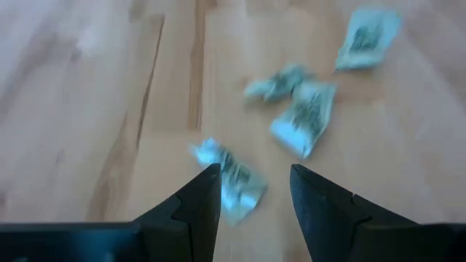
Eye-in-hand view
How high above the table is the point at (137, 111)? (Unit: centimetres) Its height is 0.0 cm.
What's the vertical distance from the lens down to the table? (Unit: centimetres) The camera is at 13.4 cm.
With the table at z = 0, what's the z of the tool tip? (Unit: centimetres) I'd estimate 3.1 cm.
